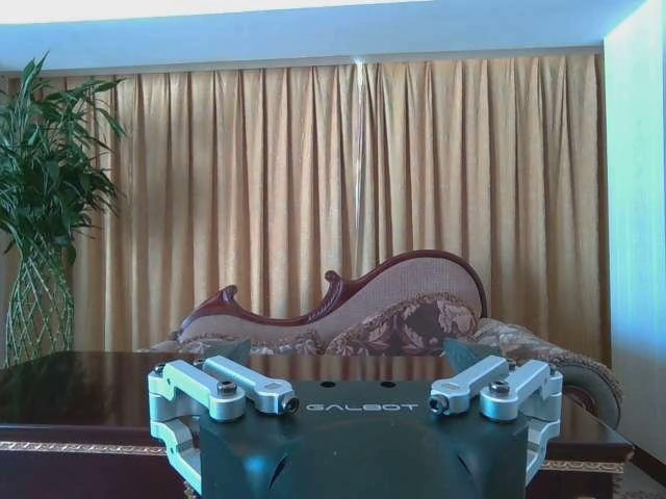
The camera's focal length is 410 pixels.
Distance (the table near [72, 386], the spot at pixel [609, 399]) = 1.47 m
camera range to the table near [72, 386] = 0.81 m
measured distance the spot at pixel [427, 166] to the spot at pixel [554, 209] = 0.88 m
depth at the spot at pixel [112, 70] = 2.75 m
